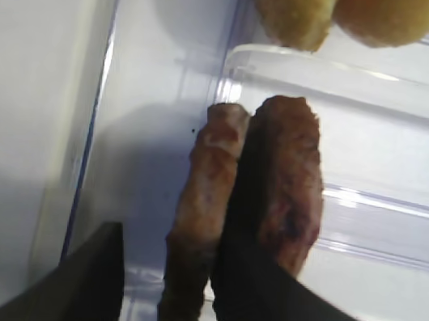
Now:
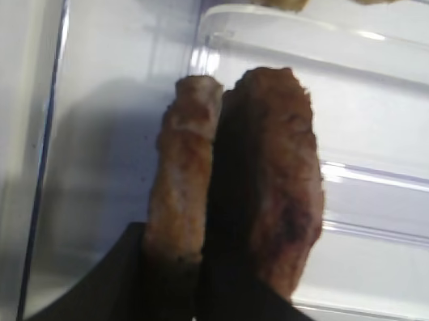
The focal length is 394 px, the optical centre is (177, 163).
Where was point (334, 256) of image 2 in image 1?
[343, 276]
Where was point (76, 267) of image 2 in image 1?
hidden
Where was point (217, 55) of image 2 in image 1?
[239, 85]
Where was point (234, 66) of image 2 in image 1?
[255, 96]
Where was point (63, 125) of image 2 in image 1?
[98, 144]
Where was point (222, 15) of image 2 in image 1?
[246, 52]
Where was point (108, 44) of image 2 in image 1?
[144, 74]
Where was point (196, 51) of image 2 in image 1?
[221, 82]
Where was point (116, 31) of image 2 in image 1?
[151, 62]
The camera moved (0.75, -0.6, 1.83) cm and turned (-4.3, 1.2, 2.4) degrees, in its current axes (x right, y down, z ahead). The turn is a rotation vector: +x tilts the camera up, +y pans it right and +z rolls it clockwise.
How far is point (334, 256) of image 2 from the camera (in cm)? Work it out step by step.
In image 1: (343, 276)
Lens distortion: small
With the camera's turn undone = (343, 276) rotated by (4.3, -1.2, -2.4) degrees = (334, 237)
Disparity in y = 237 - 256 = -19 px
Pixels from centre = 237 - 163 = 74 px
Depth = (focal length × move down - pixels from centre × move ahead) / disparity = (394 × (-0.6) - 74 × 1.83) / (-19) = (-236.4 - 135.42) / (-19) = -371.82 / (-19) = 19.6 cm
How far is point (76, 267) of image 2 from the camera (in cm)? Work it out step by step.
In image 1: hidden, so can't triangulate
Depth ≈ 19.1 cm
